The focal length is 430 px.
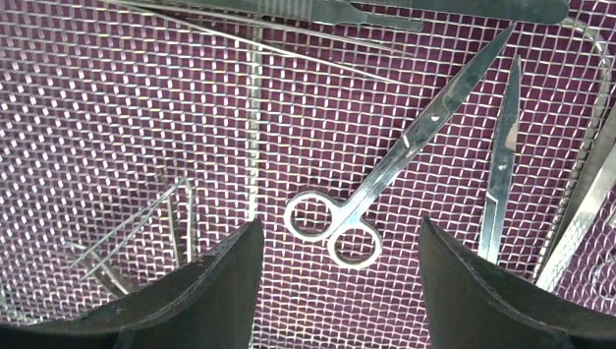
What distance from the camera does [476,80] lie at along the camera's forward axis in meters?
0.173

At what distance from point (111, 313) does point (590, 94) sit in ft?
0.633

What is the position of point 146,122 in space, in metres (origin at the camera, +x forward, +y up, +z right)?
(0.209, 0.025, -0.076)

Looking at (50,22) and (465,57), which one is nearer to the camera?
(465,57)

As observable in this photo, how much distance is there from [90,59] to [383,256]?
16.7 centimetres

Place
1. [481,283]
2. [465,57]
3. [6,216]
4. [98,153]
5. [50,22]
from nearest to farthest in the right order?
[481,283] → [465,57] → [50,22] → [98,153] → [6,216]

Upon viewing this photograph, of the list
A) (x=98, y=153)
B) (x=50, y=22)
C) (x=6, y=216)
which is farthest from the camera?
(x=6, y=216)

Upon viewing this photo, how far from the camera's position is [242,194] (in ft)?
0.712

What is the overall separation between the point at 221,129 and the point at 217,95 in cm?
1.6

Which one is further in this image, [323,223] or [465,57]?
[323,223]

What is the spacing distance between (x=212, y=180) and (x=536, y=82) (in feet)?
0.513

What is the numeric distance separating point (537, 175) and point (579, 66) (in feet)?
0.166

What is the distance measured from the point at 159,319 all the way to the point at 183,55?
5.77 inches

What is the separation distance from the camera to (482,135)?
187 millimetres

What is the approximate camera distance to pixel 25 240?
0.250 metres

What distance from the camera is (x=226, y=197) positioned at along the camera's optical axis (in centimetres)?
21.8

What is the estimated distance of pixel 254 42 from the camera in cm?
17.5

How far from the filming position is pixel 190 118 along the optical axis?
205 mm

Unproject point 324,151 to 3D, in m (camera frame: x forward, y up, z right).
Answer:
(0.201, 0.011, 0.008)

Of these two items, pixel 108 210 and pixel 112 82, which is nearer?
pixel 112 82

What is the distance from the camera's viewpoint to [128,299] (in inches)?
3.38

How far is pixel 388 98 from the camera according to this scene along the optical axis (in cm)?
18.6

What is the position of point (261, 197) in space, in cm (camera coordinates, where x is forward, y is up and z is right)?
(21.6, -1.1, -2.3)
